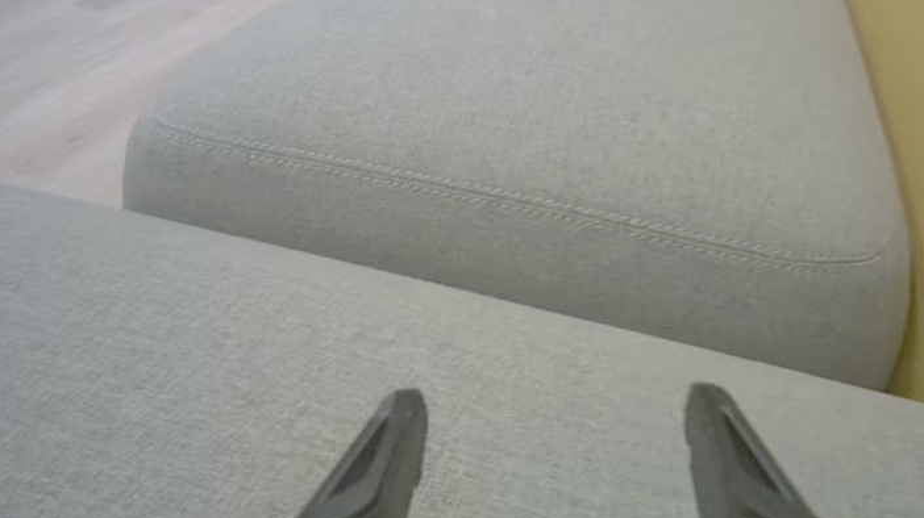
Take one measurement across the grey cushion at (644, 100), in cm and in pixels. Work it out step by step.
Real span: about 49.4 cm
Opposite edges: (272, 10), (889, 159)
Apparent span = sqrt((889 - 272)^2 + (159 - 10)^2) = 635 px
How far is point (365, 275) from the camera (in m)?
0.29
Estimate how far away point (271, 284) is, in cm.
27.4
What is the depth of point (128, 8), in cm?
145.2
